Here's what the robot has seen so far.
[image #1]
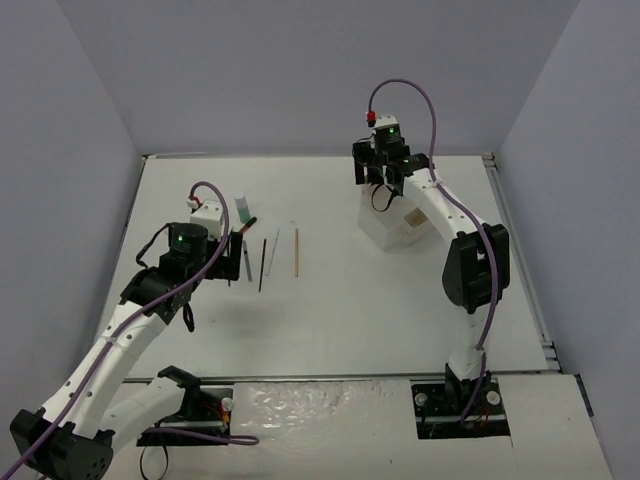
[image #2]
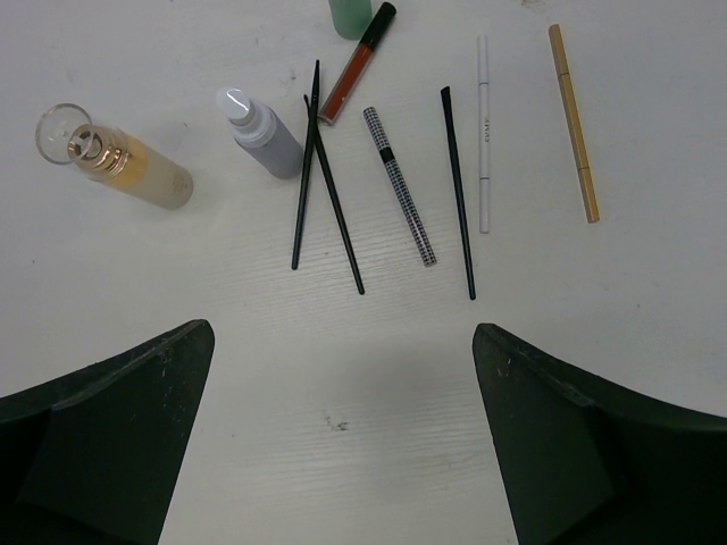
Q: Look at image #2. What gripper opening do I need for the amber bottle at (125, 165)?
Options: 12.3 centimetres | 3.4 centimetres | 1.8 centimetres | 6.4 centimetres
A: 3.4 centimetres
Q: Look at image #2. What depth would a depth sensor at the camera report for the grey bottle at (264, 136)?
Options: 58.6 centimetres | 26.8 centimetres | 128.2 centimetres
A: 26.8 centimetres
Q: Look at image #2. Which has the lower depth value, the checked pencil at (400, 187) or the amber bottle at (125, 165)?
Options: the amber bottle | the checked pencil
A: the amber bottle
